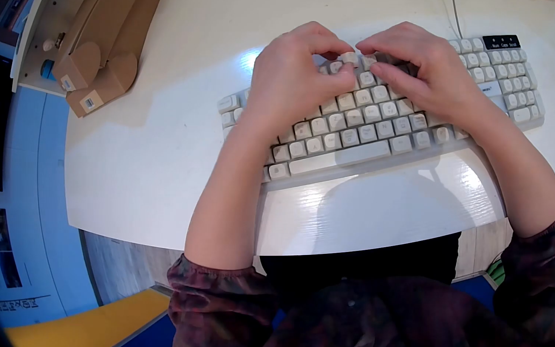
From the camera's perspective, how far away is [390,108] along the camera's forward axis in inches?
7.94

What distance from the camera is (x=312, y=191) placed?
256 mm

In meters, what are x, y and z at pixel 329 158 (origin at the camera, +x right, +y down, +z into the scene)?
(0.053, -0.015, 0.226)

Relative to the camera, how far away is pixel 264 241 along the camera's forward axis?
277 millimetres

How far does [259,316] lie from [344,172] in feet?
0.640

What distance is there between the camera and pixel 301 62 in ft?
0.564

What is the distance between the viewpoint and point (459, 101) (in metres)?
0.138

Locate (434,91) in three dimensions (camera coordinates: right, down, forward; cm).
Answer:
(13.1, -6.7, 14.8)

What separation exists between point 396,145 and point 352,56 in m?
0.103

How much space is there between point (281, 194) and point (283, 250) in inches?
2.73

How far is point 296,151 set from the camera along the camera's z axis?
0.240 meters

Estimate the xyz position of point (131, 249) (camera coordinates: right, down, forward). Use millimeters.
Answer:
(-1242, 660, 1553)

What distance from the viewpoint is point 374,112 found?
0.683ft

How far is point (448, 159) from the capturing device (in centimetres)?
19.7

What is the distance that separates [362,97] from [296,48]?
8.8 centimetres

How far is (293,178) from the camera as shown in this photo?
24.8 centimetres

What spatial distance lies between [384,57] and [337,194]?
16.4cm

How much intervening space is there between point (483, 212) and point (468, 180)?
0.047 m
